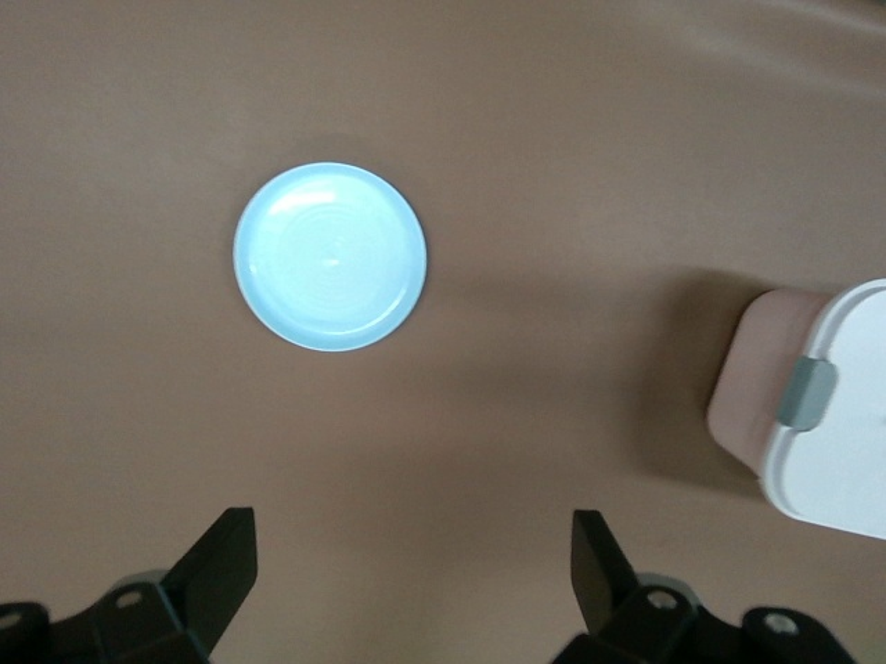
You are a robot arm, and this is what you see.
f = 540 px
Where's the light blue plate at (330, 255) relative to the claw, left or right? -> Going by the photo, left.
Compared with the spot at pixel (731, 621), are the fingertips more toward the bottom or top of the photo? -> The fingertips are closer to the top edge than the spot at pixel (731, 621).
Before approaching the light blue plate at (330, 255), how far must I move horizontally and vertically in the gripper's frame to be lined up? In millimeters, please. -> Shift 108 mm left and 112 mm up.
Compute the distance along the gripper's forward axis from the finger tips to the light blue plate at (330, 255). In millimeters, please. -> Around 386 mm to go.
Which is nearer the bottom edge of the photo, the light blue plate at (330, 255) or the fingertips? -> The fingertips are closer to the bottom edge than the light blue plate at (330, 255).
